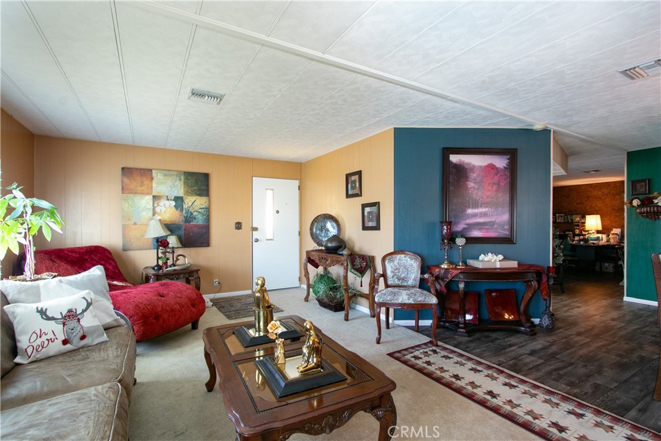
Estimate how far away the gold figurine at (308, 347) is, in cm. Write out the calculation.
Opposite edges: (310, 320), (301, 374)
True size ≈ 28.3 cm
Size in the image = sqrt((310 - 301)^2 + (374 - 320)^2) = 55 px
Focal length ≈ 310 px
Depth = focal length * true size / size in the image = 310 * 28.3 / 55 = 159.5 cm
